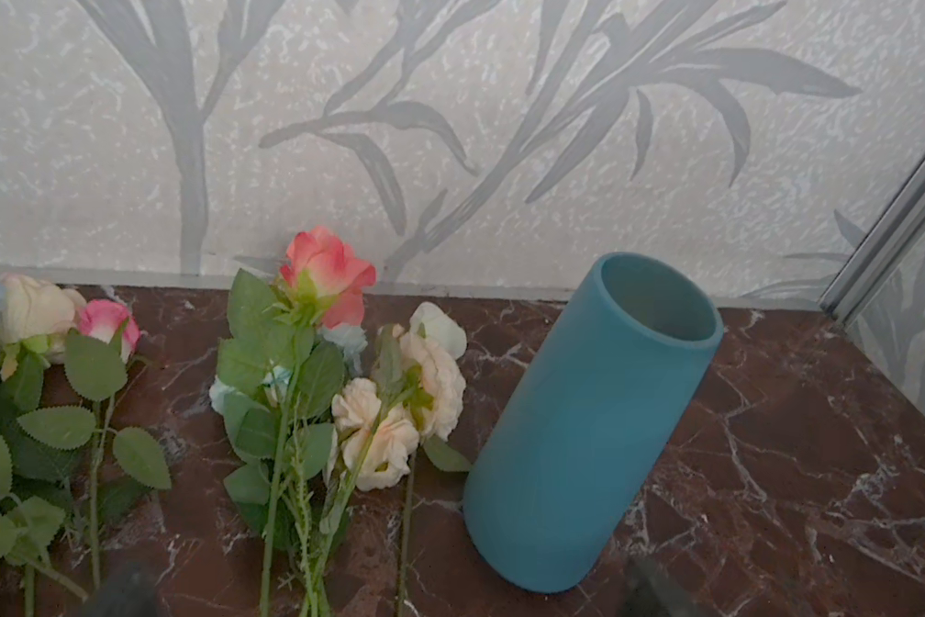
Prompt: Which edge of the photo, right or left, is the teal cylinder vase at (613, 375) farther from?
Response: left

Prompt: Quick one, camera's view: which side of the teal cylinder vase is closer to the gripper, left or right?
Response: left

